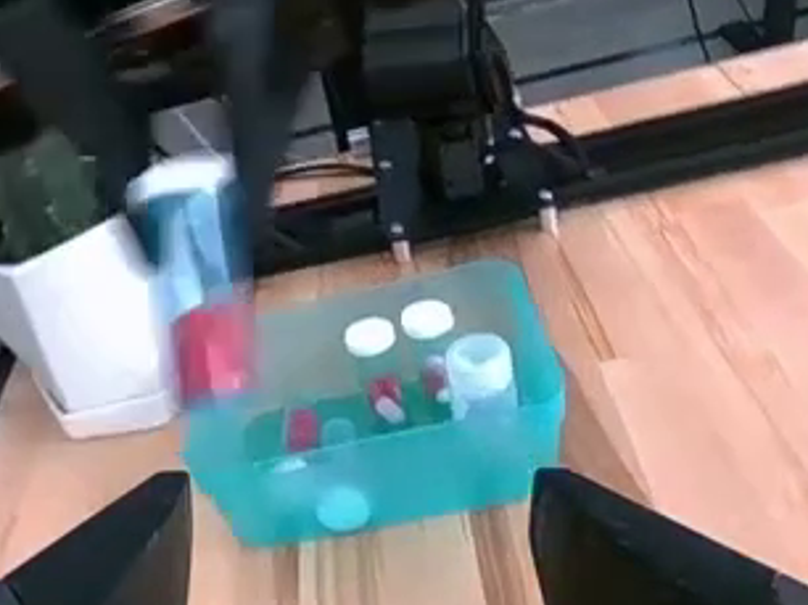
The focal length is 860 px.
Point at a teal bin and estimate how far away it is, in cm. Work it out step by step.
Pixel: (437, 466)
Edges: (187, 453), (557, 367)
Apparent span = sqrt((557 - 187)^2 + (453 - 367)^2) = 380 px
True span ≈ 18.1 cm
Depth = focal length * true span / apparent span = 860 * 18.1 / 380 = 41.0 cm
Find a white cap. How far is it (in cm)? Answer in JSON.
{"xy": [370, 334], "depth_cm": 46.2}
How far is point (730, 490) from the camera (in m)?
0.39
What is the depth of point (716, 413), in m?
0.43
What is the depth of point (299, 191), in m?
0.73
